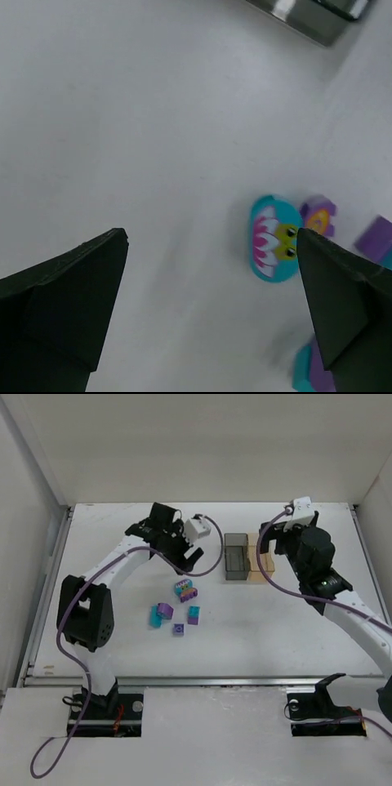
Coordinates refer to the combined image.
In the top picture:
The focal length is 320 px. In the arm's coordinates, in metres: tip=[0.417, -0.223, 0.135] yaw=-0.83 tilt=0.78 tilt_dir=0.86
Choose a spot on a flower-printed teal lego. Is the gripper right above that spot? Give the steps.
Flower-printed teal lego: at (273, 236)
Spot straight below the gripper: (231, 204)
Error right in the image ≈ 0.033 m
Error up in the image ≈ -0.020 m
Image right, in the arm's axes = (cos(yaw), sin(yaw)) = (cos(-0.83), sin(-0.83)) = (0.675, -0.738)
Image up, in the arm's axes = (-sin(yaw), cos(yaw)) = (0.738, 0.675)
Move = error right * image right + error up * image up = 0.033 * (0.675, -0.738) + (-0.020) * (0.738, 0.675) = (0.008, -0.038) m
New position = tip + move = (0.417, -0.223) + (0.008, -0.038) = (0.425, -0.261) m
Distance to move = sqrt(0.008^2 + (-0.038)^2) = 0.039 m
Lined up (within 0.02 m)? 0.039 >= 0.02, so no
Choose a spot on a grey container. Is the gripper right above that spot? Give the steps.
Grey container: at (309, 16)
Spot straight below the gripper: (231, 204)
Error right in the image ≈ 0.054 m
Error up in the image ≈ 0.127 m
Image right, in the arm's axes = (cos(yaw), sin(yaw)) = (cos(-0.83), sin(-0.83)) = (0.675, -0.738)
Image up, in the arm's axes = (-sin(yaw), cos(yaw)) = (0.738, 0.675)
Move = error right * image right + error up * image up = 0.054 * (0.675, -0.738) + 0.127 * (0.738, 0.675) = (0.130, 0.046) m
New position = tip + move = (0.417, -0.223) + (0.130, 0.046) = (0.547, -0.177) m
Distance to move = sqrt(0.130^2 + 0.046^2) = 0.138 m
Lined up (within 0.02 m)? 0.138 >= 0.02, so no
